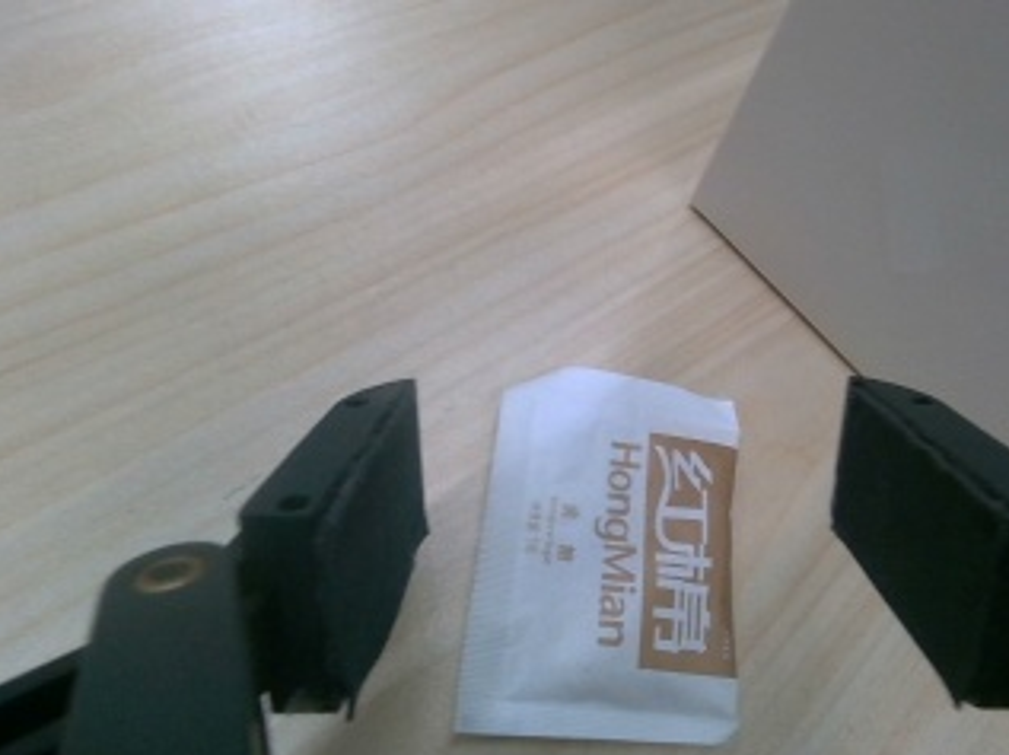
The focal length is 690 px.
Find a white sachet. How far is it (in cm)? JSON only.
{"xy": [612, 559], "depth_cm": 12.6}
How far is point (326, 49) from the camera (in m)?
0.179
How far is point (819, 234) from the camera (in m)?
0.153
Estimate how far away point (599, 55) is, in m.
0.200
